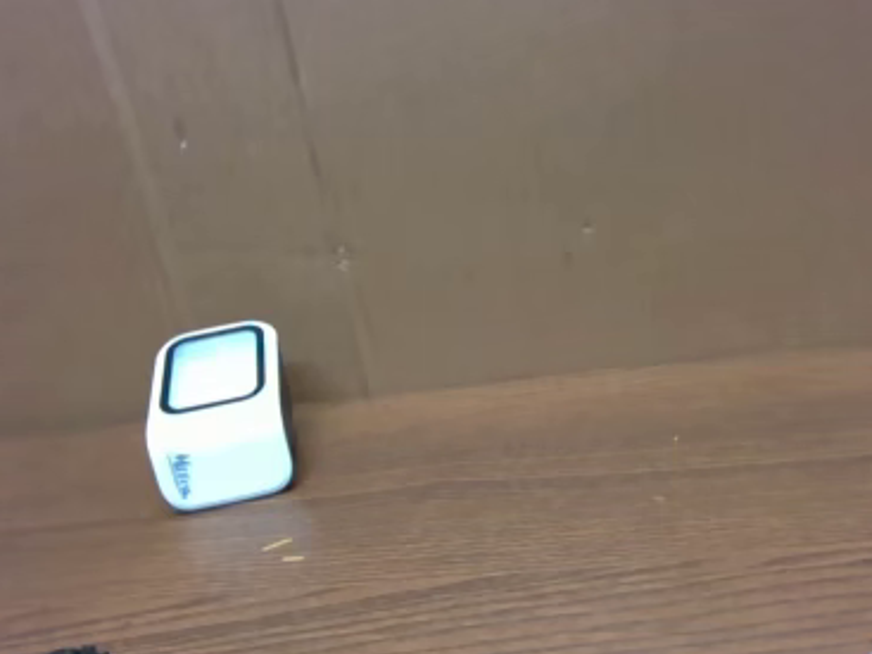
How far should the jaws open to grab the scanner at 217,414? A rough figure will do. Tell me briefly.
The scanner at 217,414: about 92 millimetres.
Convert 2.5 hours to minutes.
150 minutes
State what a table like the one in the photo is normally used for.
It is normally used to hold things up at a convenient height for working or eating.
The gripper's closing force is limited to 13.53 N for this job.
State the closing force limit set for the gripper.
The gripper's closing force is limited to 13.53 N.
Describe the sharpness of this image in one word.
Blurry
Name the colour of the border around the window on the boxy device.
Black or very dark
